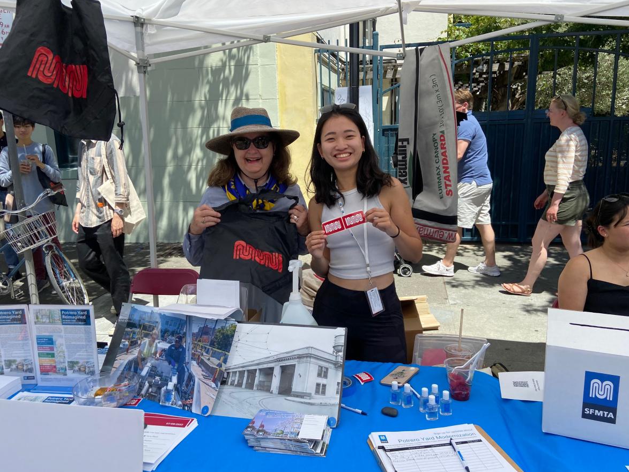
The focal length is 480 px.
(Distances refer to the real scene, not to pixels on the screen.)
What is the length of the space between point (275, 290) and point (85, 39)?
1.39m

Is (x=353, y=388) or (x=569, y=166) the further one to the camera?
(x=569, y=166)

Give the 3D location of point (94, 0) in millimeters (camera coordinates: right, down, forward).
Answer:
(-977, -1043, 2110)

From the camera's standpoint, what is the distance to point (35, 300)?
297cm

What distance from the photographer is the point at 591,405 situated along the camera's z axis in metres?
1.44

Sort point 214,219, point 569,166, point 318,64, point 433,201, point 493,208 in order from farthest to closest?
point 318,64 > point 493,208 > point 569,166 > point 433,201 > point 214,219

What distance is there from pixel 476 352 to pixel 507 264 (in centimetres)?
452

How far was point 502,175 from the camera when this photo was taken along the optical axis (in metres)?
6.89

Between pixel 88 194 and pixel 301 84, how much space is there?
4049 mm

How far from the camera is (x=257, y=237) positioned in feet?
7.45

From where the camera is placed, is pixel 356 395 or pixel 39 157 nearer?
pixel 356 395

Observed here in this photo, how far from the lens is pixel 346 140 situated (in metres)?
2.16

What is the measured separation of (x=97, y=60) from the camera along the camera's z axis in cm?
211

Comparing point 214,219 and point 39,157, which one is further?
point 39,157

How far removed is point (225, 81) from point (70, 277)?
3.69 m

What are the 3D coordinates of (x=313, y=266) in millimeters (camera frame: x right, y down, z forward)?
(-3, 151, 2374)

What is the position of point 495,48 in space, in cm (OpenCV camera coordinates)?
(520, -539, 1372)

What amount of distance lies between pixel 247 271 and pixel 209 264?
0.67 ft

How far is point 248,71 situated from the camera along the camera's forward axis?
693 centimetres

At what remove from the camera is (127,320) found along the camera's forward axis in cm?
181

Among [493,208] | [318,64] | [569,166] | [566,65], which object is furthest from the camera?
[566,65]

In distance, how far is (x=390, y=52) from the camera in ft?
11.0

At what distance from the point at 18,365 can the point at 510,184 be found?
6.53 metres
